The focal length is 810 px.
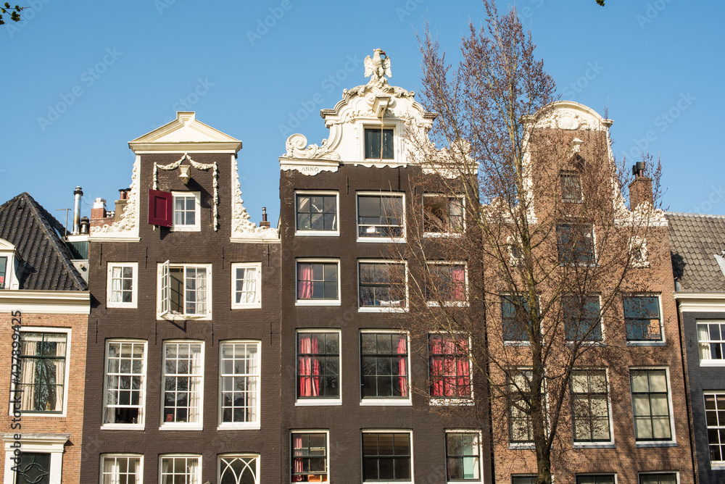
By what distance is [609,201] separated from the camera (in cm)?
2133

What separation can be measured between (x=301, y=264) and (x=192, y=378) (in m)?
4.76

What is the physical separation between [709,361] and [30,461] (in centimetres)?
2082

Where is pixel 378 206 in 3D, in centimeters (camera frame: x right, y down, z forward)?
(52, -115, 2577)

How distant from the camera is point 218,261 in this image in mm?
24938

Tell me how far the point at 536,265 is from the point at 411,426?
238 inches

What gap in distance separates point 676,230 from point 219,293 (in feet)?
52.6

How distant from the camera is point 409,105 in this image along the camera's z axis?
26.5 meters

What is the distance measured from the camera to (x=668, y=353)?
25234mm

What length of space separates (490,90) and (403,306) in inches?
265

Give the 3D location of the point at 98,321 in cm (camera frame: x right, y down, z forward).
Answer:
(-793, 239, 2423)

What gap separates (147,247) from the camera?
24.9 metres

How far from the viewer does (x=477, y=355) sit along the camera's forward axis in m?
23.1

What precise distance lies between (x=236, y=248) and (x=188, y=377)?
4200 mm

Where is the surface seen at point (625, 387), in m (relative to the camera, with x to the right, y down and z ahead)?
(8.03, 4.44, 24.61)

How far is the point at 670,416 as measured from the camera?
2498cm

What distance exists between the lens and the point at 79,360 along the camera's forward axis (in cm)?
2400

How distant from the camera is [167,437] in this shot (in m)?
23.5
